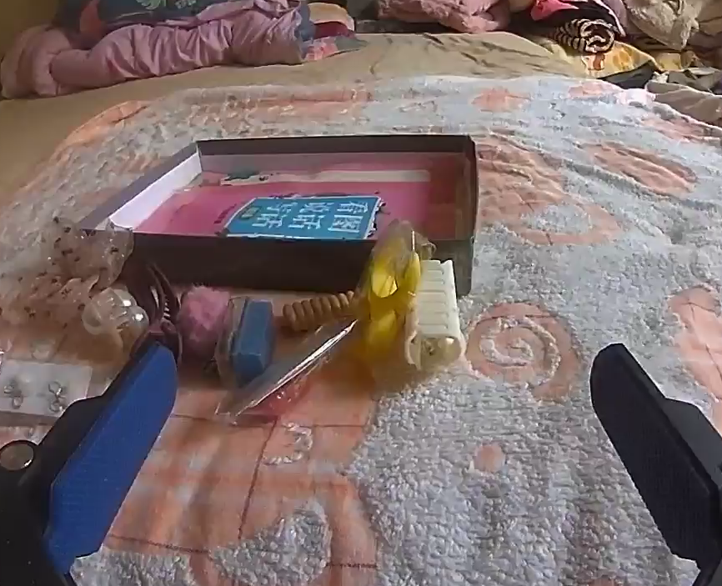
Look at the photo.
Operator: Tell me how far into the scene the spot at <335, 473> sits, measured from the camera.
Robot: approximately 21.8 centimeters
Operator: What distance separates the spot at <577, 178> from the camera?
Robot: approximately 45.2 centimeters
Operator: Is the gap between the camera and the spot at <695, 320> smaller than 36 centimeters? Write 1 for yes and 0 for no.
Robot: 1
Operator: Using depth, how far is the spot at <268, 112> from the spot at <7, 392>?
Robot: approximately 62.1 centimeters
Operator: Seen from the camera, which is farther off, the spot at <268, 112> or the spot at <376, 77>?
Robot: the spot at <376, 77>
